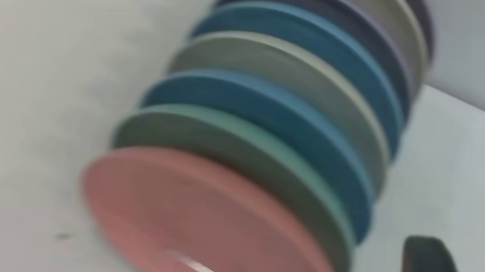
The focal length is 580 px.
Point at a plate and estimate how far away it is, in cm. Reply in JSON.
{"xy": [247, 97], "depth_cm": 37.3}
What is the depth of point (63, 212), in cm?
50.8
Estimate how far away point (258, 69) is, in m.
0.403
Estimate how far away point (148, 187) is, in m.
0.401
